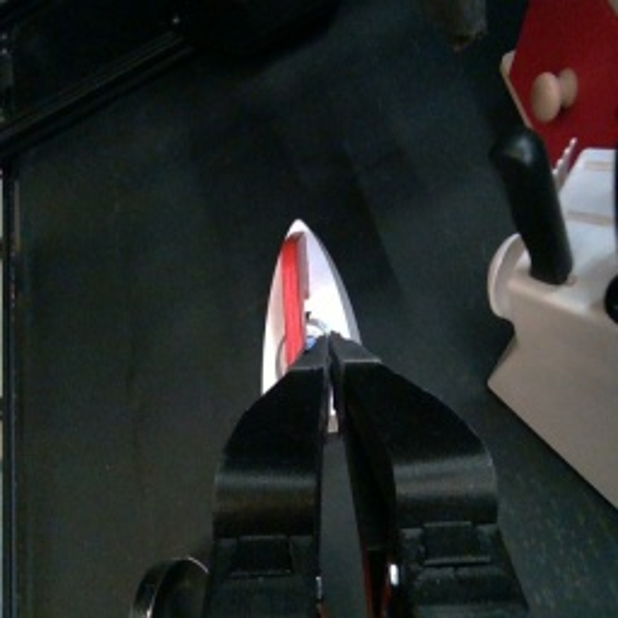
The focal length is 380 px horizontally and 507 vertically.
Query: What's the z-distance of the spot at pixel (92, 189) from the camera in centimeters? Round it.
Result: 38
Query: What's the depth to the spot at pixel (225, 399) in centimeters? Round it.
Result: 29
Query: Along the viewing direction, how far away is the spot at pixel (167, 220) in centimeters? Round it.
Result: 35
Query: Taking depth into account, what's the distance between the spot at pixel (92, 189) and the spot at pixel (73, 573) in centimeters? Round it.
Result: 26
